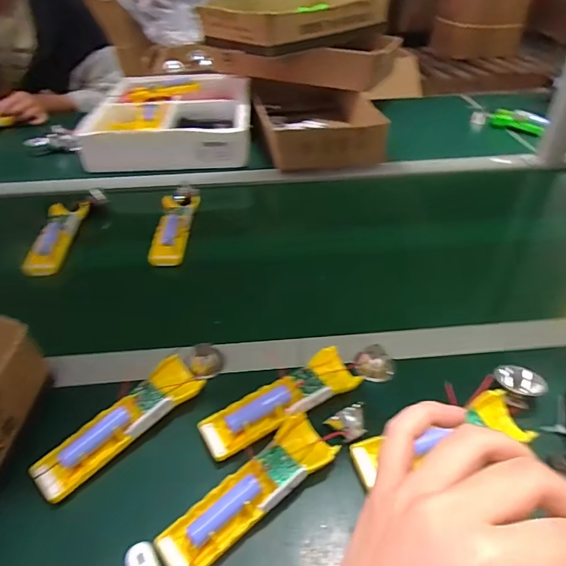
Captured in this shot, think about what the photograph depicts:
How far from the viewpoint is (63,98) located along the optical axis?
1217 millimetres

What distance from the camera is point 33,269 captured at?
605mm

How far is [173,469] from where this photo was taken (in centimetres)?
48.9

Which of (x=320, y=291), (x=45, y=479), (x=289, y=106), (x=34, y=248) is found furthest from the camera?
(x=289, y=106)

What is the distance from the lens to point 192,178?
789 mm

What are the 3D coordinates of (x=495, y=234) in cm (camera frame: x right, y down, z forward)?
(49.2, -11.2, 104.3)

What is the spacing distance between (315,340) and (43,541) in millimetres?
303

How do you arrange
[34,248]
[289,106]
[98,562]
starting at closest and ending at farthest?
[98,562]
[34,248]
[289,106]

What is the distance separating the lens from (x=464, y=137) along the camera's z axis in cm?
106.7

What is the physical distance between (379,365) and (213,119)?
0.68 m

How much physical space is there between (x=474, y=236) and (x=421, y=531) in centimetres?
100.0

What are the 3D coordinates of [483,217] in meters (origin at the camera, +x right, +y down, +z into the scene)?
(0.463, -0.151, 1.042)

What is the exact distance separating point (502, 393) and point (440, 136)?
80.2cm

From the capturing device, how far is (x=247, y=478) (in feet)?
1.24

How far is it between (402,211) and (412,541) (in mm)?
956

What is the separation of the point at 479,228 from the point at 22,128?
1.11 m

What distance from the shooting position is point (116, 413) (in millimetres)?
423

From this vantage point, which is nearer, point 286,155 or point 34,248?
point 34,248

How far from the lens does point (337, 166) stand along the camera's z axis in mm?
858

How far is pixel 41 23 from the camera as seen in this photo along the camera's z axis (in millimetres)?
1120

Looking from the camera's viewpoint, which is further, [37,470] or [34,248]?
[34,248]

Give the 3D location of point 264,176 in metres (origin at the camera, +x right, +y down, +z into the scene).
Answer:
(-0.036, -0.202, 0.857)

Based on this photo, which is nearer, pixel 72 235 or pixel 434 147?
pixel 72 235
